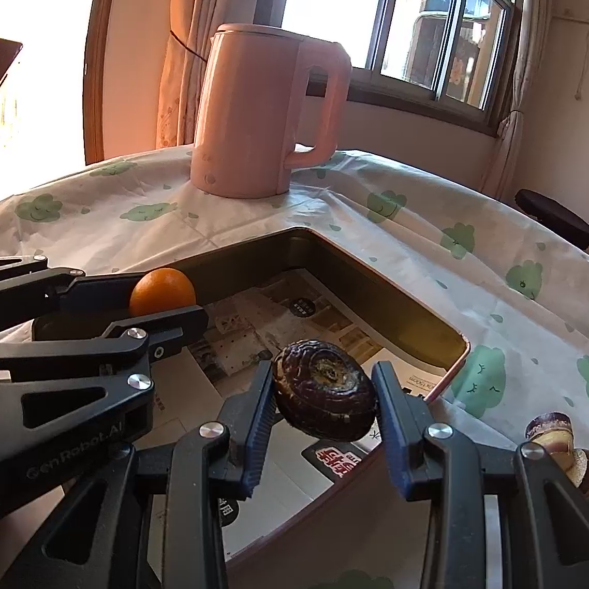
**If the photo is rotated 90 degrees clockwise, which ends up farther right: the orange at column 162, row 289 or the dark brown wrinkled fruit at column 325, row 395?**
the orange

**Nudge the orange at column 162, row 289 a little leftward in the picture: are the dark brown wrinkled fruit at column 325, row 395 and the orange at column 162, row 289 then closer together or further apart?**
further apart

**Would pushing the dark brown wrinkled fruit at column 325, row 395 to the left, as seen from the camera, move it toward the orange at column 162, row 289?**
yes

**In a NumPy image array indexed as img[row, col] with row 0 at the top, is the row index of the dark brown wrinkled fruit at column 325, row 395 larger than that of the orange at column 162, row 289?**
yes

